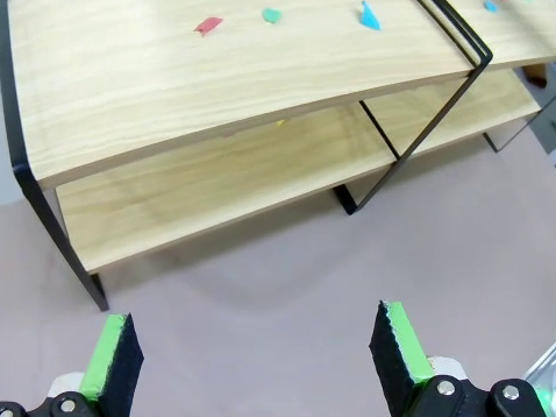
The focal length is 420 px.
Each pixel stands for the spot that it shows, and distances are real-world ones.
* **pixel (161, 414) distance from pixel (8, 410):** 46.2 cm
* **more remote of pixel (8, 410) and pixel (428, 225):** pixel (428, 225)
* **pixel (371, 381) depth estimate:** 56.5 cm
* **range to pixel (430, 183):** 74.3 cm
